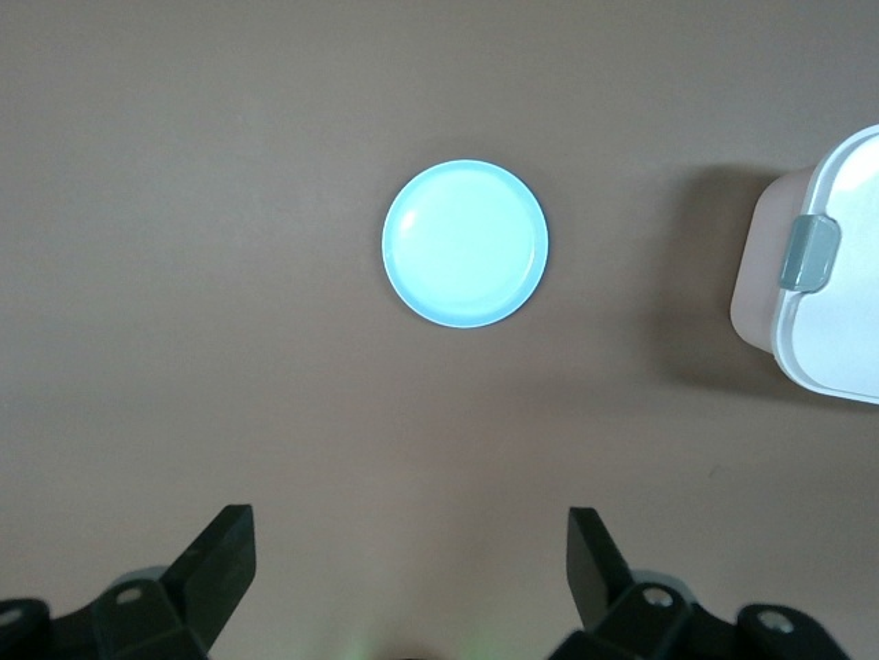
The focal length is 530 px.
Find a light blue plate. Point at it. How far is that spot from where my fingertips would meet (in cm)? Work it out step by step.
Where the fingertips would meet: pixel (410, 537), depth: about 16.4 cm
Light blue plate: pixel (464, 244), depth: about 60.4 cm
Ahead = object depth - fingertip depth = 60.4 - 16.4 = 44.0 cm
Right of the fingertips: about 3.4 cm
Down from the fingertips: about -16.6 cm
Straight-line distance = sqrt(ahead^2 + right^2 + down^2) = sqrt(44.0^2 + 3.4^2 + (-16.6)^2) = 47.1 cm
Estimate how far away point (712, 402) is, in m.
0.638
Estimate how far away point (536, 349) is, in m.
0.633
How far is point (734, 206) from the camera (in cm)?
60.0
